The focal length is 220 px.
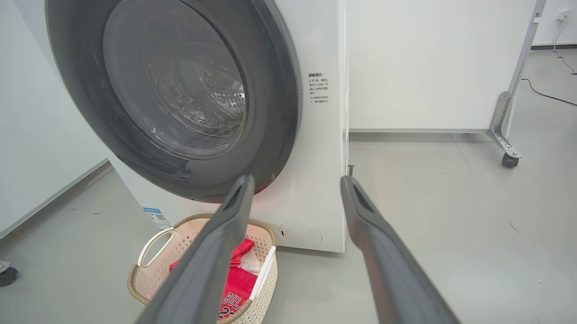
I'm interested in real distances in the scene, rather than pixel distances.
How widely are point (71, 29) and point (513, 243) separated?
103.9 centimetres

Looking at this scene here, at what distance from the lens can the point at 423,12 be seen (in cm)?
68.1

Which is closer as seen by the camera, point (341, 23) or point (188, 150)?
point (341, 23)

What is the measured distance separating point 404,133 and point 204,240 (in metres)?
1.155

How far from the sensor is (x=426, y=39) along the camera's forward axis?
0.724 m

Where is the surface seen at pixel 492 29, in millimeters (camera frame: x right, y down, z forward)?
(643, -415, 655)

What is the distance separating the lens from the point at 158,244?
0.723 meters

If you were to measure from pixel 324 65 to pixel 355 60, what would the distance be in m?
0.617

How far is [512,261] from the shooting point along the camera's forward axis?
49.2 centimetres

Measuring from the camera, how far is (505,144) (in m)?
0.779

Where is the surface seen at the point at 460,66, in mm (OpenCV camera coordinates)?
(601, -329, 745)

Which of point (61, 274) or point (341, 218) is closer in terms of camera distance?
point (341, 218)

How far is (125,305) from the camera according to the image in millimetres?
532

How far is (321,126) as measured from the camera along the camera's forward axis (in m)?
0.358

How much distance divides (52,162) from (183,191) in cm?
85.3

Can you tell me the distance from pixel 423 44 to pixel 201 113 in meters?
0.761

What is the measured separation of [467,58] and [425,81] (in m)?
0.140

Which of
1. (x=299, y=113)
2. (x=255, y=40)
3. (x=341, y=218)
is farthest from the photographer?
(x=341, y=218)

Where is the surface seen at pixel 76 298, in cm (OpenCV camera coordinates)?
(-56.8, 37.1, 56.3)

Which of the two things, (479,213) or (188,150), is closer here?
(188,150)

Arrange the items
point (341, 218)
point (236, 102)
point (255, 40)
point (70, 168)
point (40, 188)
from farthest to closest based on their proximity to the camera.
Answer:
point (70, 168)
point (40, 188)
point (341, 218)
point (236, 102)
point (255, 40)

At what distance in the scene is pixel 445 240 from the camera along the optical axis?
0.568 metres

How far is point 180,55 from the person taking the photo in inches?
15.46
